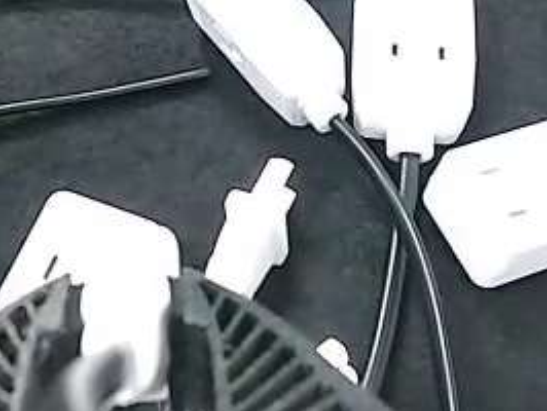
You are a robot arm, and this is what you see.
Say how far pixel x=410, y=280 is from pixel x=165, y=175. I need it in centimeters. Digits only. 6.6
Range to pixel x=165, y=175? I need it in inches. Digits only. 9.4
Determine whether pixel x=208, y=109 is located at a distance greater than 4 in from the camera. yes
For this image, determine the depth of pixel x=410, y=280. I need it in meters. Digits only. 0.228
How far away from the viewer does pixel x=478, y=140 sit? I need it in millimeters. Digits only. 243
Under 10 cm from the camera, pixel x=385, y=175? no
